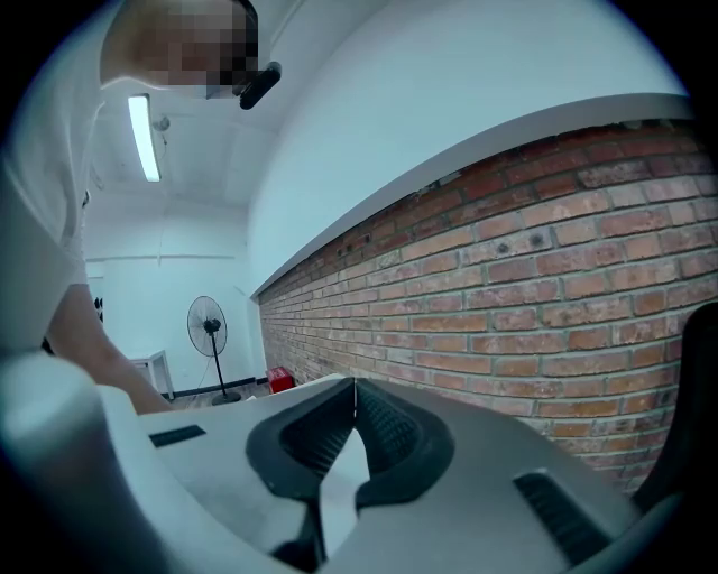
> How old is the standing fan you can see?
I can't tell the fan's age from this photo.
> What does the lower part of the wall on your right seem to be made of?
Reddish-brown bricks
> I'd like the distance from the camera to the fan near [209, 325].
I'd estimate 163.0 cm.
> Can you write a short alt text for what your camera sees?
A wide-angle view past a gripper shows a person in a white top leaning over in a room with a standing fan and a partly brick wall.
